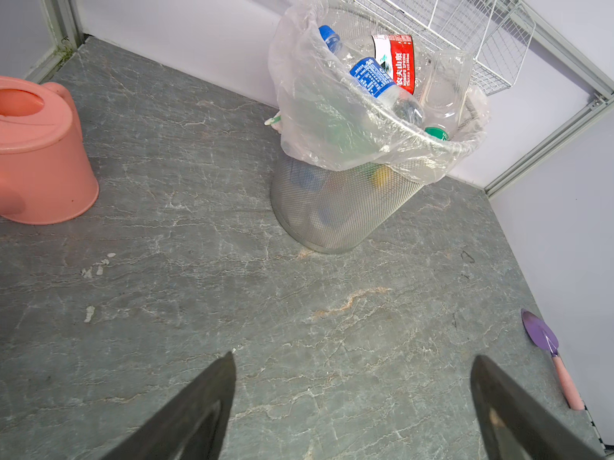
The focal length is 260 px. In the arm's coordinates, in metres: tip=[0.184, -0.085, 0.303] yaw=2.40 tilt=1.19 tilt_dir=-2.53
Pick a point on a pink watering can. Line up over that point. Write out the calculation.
Pink watering can: pixel (38, 154)
Going straight down, the gripper lands at: (226, 421)
Offset right in the picture ≈ -0.239 m
Offset up in the picture ≈ 0.191 m
Picture right, in the arm's axes = (cos(yaw), sin(yaw)) = (cos(2.40), sin(2.40)) = (-0.737, 0.675)
Picture up, in the arm's axes = (-sin(yaw), cos(yaw)) = (-0.675, -0.737)
Move = offset right × picture right + offset up × picture up = -0.239 × (-0.737, 0.675) + 0.191 × (-0.675, -0.737) = (0.047, -0.302) m
Target = tip + move = (0.184, -0.085) + (0.047, -0.302) = (0.231, -0.387) m
Distance to move = √(0.047² + (-0.302)²) = 0.306 m
Lined up already (within 0.02 m)? 0.306 ≥ 0.02, so no
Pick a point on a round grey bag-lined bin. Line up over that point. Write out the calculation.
Round grey bag-lined bin: pixel (330, 206)
Going straight down, the gripper lands at: (226, 421)
Offset right in the picture ≈ 0.066 m
Offset up in the picture ≈ 0.238 m
Picture right, in the arm's axes = (cos(yaw), sin(yaw)) = (cos(2.40), sin(2.40)) = (-0.737, 0.675)
Picture up, in the arm's axes = (-sin(yaw), cos(yaw)) = (-0.675, -0.737)
Move = offset right × picture right + offset up × picture up = 0.066 × (-0.737, 0.675) + 0.238 × (-0.675, -0.737) = (-0.209, -0.131) m
Target = tip + move = (0.184, -0.085) + (-0.209, -0.131) = (-0.025, -0.216) m
Distance to move = √((-0.209)² + (-0.131)²) = 0.247 m
Lined up already (within 0.02 m)? 0.247 ≥ 0.02, so no
